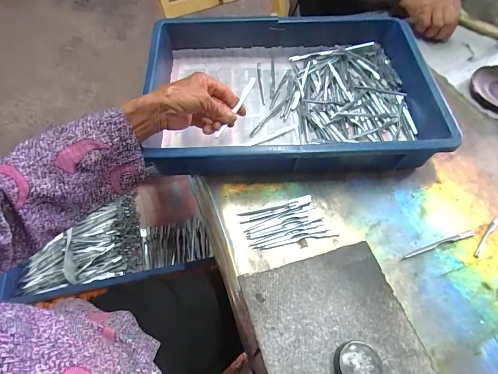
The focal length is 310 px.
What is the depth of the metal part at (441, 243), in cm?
40.4
